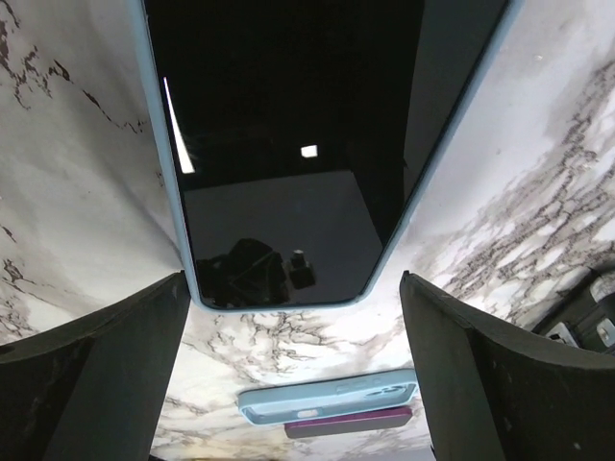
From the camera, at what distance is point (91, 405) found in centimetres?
8.4

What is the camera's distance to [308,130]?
0.307 feet

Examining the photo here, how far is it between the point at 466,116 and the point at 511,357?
0.070 meters

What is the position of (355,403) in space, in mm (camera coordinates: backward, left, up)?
(-356, -43, -160)

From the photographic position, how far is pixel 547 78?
0.332 feet

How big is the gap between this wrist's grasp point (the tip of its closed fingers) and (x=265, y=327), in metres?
0.070

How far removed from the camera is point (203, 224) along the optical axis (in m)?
0.118

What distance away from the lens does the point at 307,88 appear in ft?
0.276

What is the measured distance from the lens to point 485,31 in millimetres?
78

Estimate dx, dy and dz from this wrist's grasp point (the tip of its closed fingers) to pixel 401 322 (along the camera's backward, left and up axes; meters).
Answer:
(-0.077, -0.061, -0.034)

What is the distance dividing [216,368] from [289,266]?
0.147 meters

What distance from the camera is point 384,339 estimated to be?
246mm

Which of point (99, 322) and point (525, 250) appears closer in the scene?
point (99, 322)

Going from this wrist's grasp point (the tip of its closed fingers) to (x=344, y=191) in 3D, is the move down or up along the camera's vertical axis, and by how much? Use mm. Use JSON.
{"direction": "up", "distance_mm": 32}

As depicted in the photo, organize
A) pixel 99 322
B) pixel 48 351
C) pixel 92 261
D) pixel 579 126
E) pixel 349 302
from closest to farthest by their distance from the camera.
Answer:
pixel 48 351 → pixel 99 322 → pixel 579 126 → pixel 92 261 → pixel 349 302

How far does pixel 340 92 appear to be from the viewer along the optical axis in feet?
0.282

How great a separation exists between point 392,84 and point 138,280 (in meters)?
0.128

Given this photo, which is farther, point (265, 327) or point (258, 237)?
point (265, 327)

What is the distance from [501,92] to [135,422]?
0.138 meters

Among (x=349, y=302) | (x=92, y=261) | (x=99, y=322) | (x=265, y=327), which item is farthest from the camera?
(x=265, y=327)

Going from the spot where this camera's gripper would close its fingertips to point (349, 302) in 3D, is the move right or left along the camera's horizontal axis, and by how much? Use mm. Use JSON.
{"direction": "right", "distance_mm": 24}

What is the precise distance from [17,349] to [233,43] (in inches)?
2.98

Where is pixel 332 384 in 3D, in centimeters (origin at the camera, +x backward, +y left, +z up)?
(-30.2, -1.8, -12.1)

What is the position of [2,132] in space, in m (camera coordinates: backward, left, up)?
(-0.095, 0.079, 0.026)

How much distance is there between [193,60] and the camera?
7.6 centimetres

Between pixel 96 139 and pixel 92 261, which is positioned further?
pixel 92 261

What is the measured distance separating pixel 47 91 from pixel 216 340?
15.9cm
